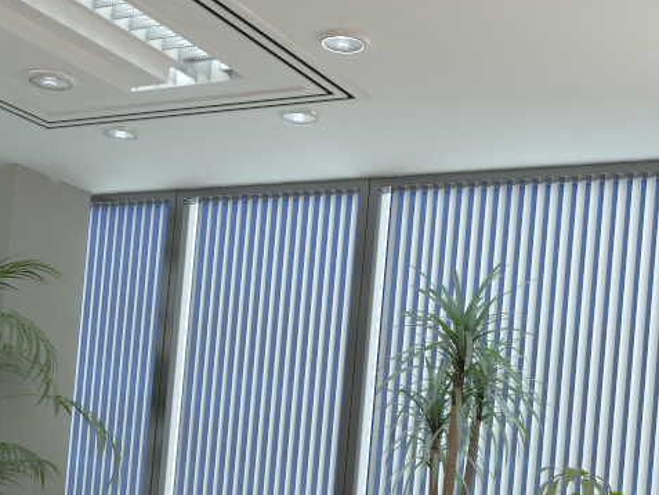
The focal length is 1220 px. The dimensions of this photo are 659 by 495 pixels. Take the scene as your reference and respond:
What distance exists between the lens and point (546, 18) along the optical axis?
5.33m

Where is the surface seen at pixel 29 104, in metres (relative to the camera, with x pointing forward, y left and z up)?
(7.05, 1.69, 0.79)

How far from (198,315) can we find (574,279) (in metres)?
2.71

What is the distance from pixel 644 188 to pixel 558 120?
991mm

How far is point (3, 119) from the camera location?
739 centimetres

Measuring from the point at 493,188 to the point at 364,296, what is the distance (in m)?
1.04

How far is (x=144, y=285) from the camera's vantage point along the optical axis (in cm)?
891

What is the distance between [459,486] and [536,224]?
169cm

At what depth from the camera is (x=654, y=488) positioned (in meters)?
6.84

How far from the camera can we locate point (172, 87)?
6543 mm

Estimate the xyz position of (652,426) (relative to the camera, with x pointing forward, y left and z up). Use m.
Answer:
(6.96, -1.85, -1.02)

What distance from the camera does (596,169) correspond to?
24.0ft

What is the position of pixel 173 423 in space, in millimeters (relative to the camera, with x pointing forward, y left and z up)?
(8482, 1099, -1228)

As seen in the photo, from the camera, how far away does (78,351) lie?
905 cm

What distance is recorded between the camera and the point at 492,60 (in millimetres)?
5835

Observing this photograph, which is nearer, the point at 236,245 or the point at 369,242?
the point at 369,242

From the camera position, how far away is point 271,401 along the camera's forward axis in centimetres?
817

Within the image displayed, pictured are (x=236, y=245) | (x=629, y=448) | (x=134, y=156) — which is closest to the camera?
(x=629, y=448)

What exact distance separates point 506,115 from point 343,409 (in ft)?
7.26

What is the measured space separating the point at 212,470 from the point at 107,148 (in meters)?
2.27

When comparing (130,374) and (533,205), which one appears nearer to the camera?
(533,205)

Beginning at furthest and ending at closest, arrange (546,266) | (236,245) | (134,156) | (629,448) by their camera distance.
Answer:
(236,245) → (134,156) → (546,266) → (629,448)

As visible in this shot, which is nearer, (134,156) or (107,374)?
(134,156)
